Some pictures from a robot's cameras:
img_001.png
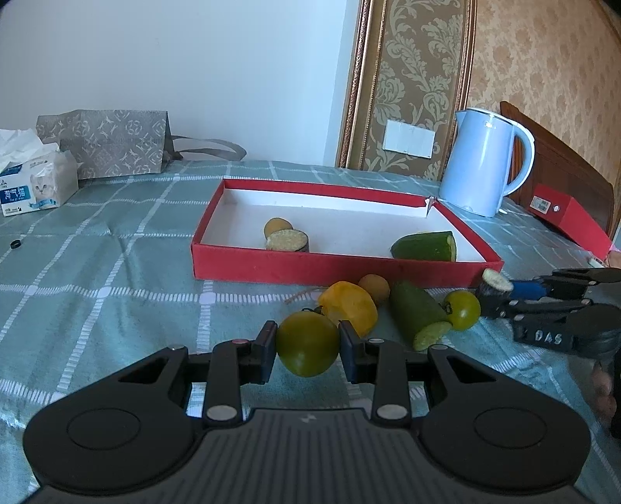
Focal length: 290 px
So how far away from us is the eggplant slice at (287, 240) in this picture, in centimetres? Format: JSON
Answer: {"estimate_cm": 24.2}
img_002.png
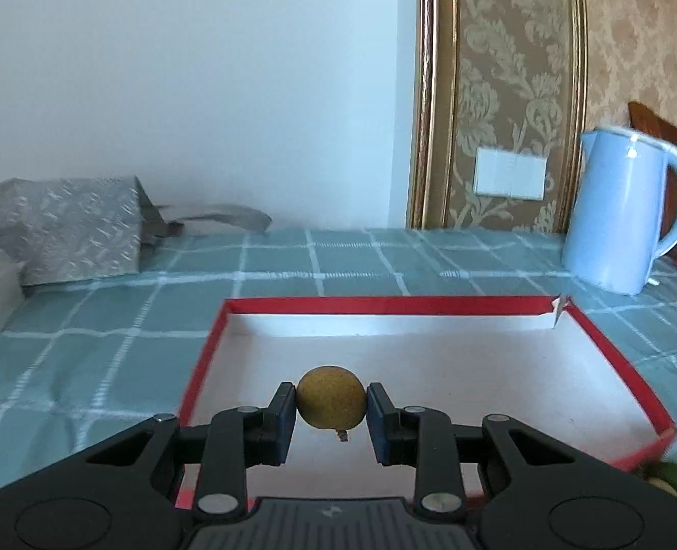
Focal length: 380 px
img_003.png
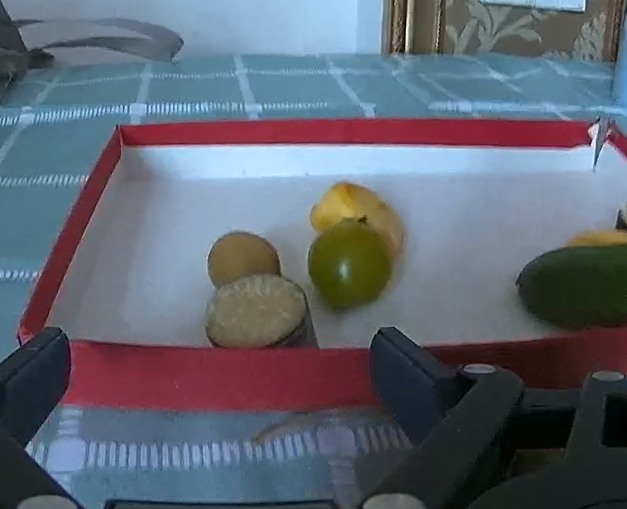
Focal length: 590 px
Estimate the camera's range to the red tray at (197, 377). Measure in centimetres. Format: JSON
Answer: {"estimate_cm": 18.4}
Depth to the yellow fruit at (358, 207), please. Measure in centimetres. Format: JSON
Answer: {"estimate_cm": 26.4}
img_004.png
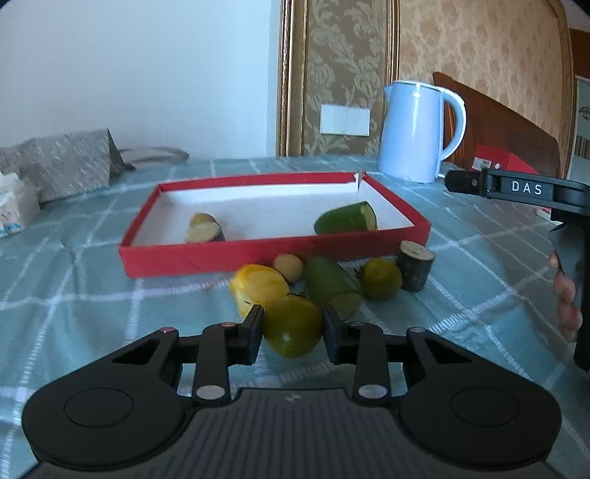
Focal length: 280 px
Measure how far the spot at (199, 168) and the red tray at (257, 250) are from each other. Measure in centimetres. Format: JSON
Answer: {"estimate_cm": 40.8}
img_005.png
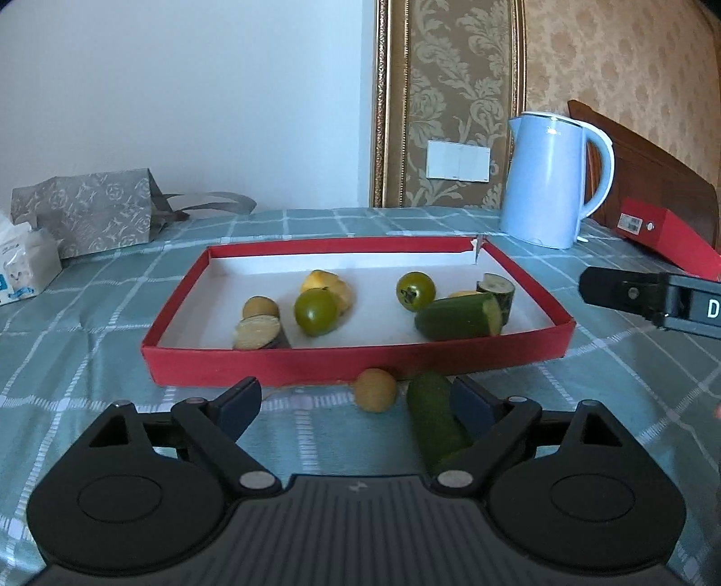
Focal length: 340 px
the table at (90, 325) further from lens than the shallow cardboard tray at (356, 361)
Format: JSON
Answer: {"estimate": true}
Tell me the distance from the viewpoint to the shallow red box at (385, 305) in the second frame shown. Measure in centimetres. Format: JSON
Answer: {"estimate_cm": 32.1}
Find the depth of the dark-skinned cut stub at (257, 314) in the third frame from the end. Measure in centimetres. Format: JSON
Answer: {"estimate_cm": 19.3}
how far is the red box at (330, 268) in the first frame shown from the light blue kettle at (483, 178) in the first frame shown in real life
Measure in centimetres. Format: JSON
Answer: {"estimate_cm": 50.5}
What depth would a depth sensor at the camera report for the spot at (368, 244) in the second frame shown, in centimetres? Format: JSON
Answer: {"estimate_cm": 54.2}
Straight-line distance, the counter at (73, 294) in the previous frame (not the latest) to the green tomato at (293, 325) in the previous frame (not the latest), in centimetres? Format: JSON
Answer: {"estimate_cm": 21.4}
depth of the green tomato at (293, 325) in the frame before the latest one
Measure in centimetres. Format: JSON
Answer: {"estimate_cm": 12.9}
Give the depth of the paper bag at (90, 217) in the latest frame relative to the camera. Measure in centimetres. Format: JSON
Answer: {"estimate_cm": 39.3}
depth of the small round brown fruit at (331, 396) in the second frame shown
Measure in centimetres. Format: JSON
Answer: {"estimate_cm": 13.1}
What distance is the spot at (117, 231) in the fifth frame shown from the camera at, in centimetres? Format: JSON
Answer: {"estimate_cm": 41.5}
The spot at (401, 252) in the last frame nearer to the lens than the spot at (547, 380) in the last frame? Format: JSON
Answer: {"estimate": false}
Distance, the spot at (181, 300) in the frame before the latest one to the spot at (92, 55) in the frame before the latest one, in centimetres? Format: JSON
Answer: {"estimate_cm": 82.6}
